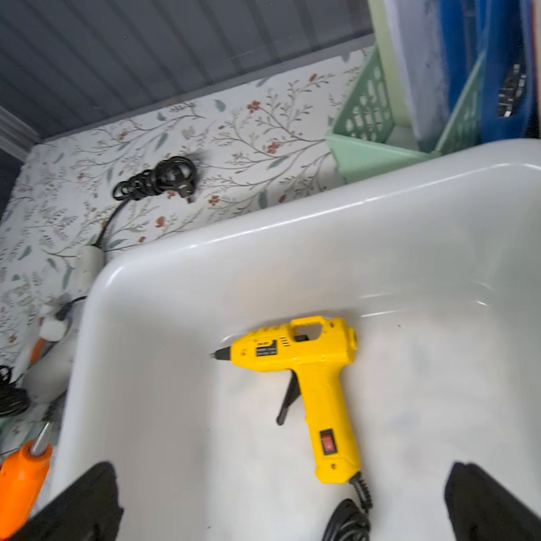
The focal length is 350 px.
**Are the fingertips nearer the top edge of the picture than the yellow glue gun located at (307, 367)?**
No

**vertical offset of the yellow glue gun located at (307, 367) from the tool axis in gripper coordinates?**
Down 8.6 cm

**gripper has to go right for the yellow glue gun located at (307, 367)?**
Yes

